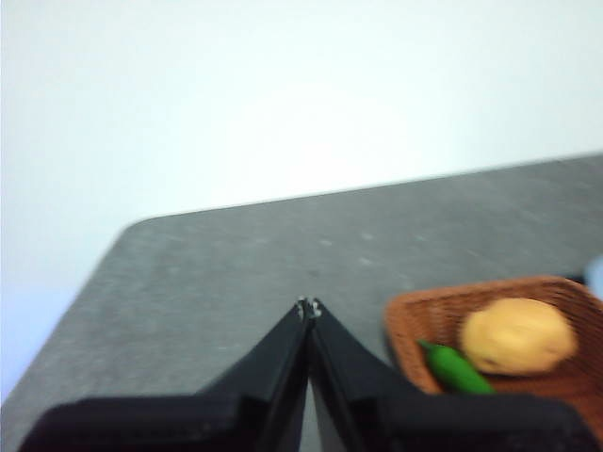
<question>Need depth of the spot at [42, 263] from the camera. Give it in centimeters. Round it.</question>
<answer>82</answer>
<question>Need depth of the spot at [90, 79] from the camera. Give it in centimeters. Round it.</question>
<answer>68</answer>
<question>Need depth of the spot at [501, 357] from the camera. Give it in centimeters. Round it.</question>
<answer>36</answer>
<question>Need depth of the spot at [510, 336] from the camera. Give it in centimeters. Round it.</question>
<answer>35</answer>
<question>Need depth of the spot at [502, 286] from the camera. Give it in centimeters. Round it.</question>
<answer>42</answer>
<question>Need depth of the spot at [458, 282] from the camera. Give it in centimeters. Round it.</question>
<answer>53</answer>
